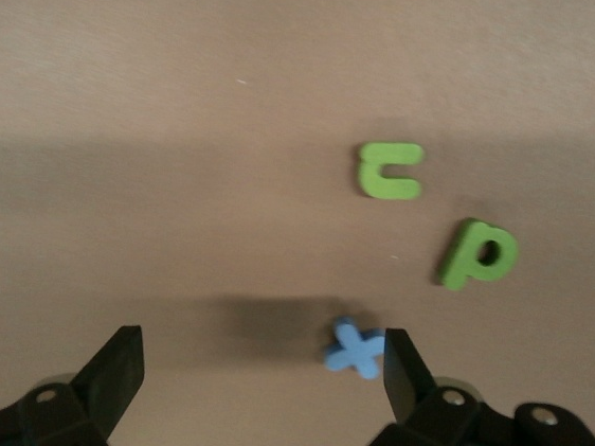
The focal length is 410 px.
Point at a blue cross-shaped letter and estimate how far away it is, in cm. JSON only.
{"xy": [357, 350], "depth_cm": 18.2}
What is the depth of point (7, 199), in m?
0.179
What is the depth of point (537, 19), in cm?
16.0
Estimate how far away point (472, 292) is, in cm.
18.3
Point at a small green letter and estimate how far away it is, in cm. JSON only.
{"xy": [484, 250], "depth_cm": 17.8}
